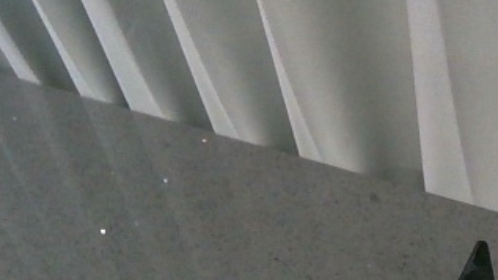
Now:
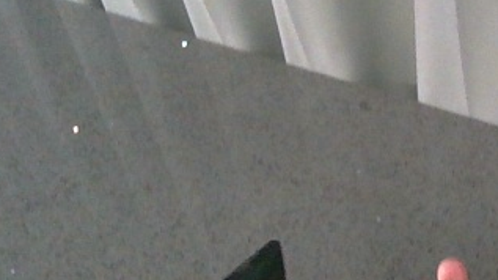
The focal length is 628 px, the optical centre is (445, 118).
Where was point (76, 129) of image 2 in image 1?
[103, 231]
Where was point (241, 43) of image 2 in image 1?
[256, 138]
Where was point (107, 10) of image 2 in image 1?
[132, 109]
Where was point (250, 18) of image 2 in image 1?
[264, 114]
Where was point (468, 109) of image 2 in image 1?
[473, 197]
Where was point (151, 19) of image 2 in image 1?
[173, 117]
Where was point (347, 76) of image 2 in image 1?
[357, 168]
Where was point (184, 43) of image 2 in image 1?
[204, 139]
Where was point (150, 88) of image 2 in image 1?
[172, 186]
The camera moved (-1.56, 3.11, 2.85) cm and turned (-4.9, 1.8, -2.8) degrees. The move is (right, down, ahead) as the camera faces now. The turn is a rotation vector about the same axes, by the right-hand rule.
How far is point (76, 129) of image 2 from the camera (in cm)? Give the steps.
Match in image 1: (103, 231)
Lens distortion: small
Without the rotation = (103, 231) rotated by (4.9, -1.8, 2.8) degrees = (77, 160)
Shift in y = 160 - 129 = 31 px
Pixels from centre = 160 - 118 = 42 px
Depth = (focal length * move down - pixels from centre * move ahead) / shift = (628 * 3.11 - 42 * 2.85) / 31 = (1953.08 - 119.7) / 31 = 1833.38 / 31 = 59.1 cm
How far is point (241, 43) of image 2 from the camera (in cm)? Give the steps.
Match in image 1: (256, 138)
Lens distortion: small
Without the rotation = (256, 138) rotated by (4.9, -1.8, 2.8) degrees = (235, 74)
Shift in y = 74 - 43 = 31 px
Pixels from centre = 74 - 118 = -44 px
Depth = (focal length * move down - pixels from centre * move ahead) / shift = (628 * 3.11 - (-44) * 2.85) / 31 = (1953.08 - (-125.4)) / 31 = 2078.48 / 31 = 67.0 cm
